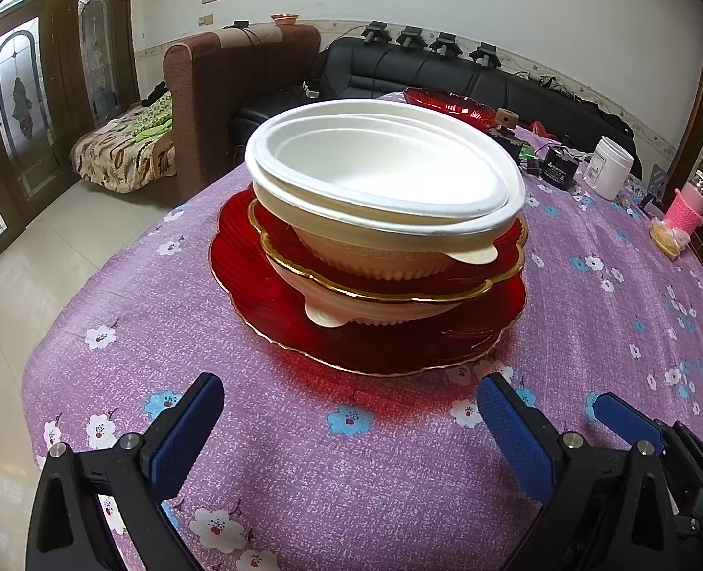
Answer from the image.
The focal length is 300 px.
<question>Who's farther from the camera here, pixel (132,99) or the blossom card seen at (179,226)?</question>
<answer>No blossom card visible.</answer>
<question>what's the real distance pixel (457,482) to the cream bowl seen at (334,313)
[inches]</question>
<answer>Approx. 4.3 inches.</answer>
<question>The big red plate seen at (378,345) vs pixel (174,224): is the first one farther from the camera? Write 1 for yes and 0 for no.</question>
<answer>0</answer>
